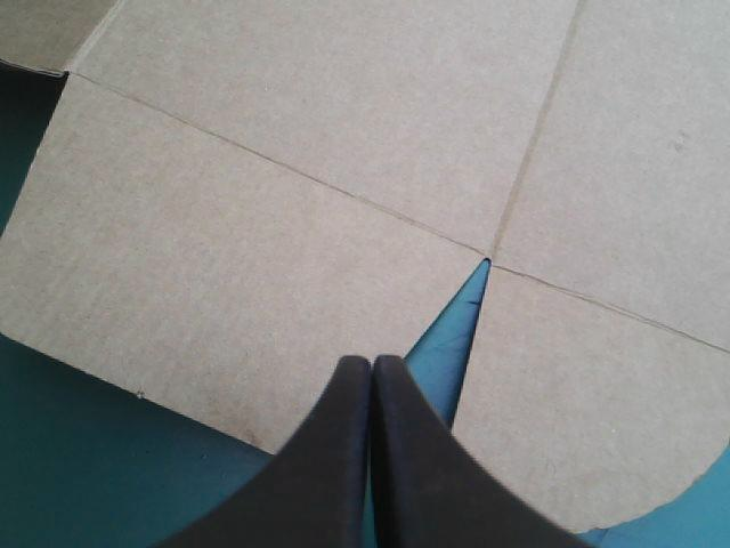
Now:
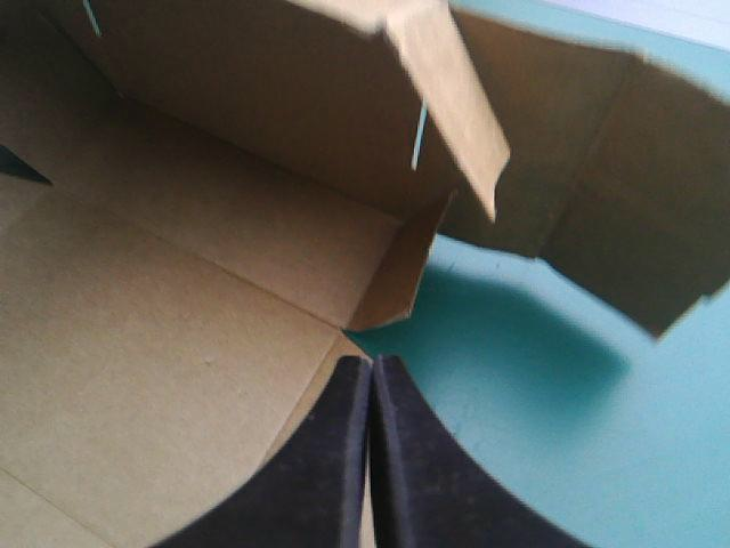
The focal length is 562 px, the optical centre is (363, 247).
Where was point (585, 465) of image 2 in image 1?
out of view
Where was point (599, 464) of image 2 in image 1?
out of view
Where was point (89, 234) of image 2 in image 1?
out of view
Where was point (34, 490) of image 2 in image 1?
out of view
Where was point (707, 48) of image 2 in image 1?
out of view
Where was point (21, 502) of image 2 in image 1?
out of view
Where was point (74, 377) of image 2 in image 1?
out of view
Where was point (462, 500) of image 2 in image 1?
on the gripper
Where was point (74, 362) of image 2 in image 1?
out of view
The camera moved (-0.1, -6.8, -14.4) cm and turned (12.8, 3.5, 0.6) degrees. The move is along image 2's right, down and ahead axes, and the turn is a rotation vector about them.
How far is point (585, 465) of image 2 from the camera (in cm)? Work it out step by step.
Match in image 1: out of view, so can't triangulate
Estimated depth ≈ 35.7 cm
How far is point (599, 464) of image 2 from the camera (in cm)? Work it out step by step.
Match in image 1: out of view, so can't triangulate
Estimated depth ≈ 35.8 cm
